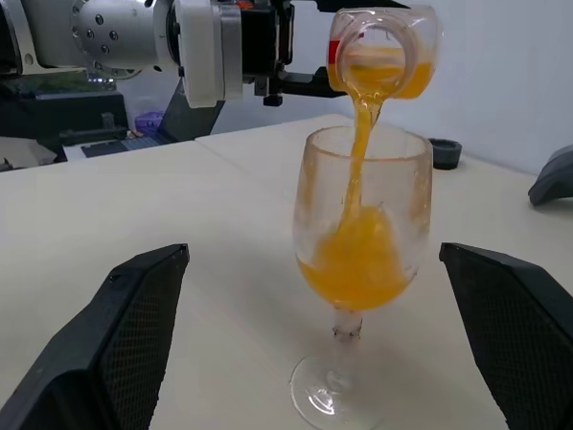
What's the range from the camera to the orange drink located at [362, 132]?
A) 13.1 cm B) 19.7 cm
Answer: B
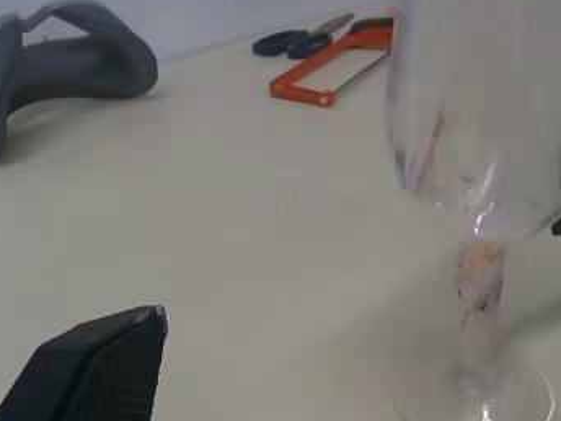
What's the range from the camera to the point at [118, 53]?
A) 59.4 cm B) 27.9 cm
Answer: A
